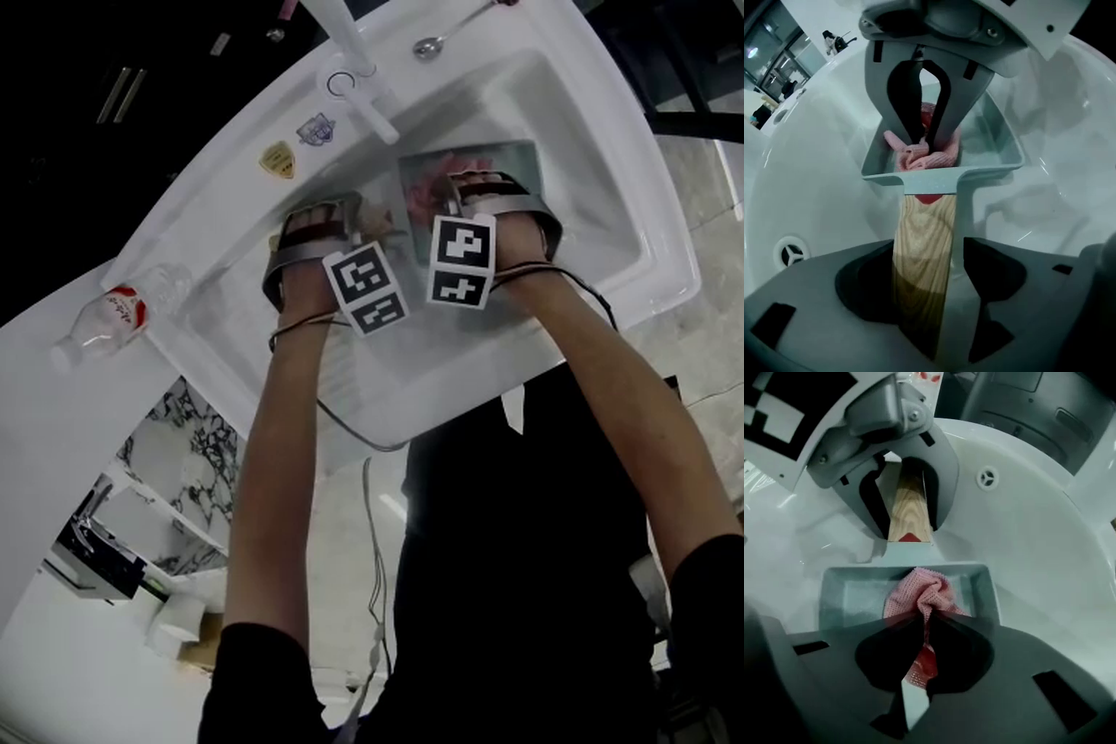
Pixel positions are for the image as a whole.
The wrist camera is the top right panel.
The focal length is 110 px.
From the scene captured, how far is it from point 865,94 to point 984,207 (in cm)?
29.1

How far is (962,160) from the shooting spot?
4.98 inches

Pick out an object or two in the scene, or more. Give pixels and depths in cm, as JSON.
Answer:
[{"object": "scrubber", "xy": [920, 155], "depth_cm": 11.0}]

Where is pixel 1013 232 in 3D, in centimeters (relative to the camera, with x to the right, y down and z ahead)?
(9.8, 5.5, 10.5)

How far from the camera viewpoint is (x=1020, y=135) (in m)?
0.139

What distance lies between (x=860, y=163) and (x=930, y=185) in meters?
0.123

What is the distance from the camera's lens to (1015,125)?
0.142m

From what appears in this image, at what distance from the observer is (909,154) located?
4.31 inches

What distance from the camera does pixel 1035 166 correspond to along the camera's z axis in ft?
0.402

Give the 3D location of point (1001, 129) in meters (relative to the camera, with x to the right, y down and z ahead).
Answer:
(0.087, -0.069, 0.110)

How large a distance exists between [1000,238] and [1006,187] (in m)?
0.065

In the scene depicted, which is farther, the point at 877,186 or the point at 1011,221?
the point at 877,186

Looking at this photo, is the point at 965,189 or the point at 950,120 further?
the point at 965,189

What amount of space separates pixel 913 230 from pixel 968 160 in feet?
0.335

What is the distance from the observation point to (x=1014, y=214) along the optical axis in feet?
0.366

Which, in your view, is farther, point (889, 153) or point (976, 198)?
point (889, 153)

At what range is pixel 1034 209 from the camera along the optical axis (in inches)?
4.20

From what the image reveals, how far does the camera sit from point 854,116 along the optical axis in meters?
0.170
